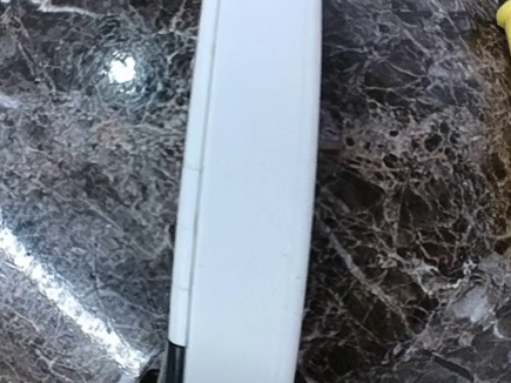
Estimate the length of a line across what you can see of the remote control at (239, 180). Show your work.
True size ≈ 2.4 cm
Opposite edges: (181, 174), (314, 189)
Apparent size = sqrt((314 - 181)^2 + (189 - 174)^2) = 134 px
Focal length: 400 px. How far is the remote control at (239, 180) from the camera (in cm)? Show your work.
Distance from the camera = focal length * true size / apparent size = 400 * 2.4 / 134 = 7.2 cm
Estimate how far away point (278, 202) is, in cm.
7.1
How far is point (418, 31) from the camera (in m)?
0.101
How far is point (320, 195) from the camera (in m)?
0.100
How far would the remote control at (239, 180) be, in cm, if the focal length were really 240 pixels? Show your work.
Distance from the camera = focal length * true size / apparent size = 240 * 2.4 / 134 = 4.3 cm
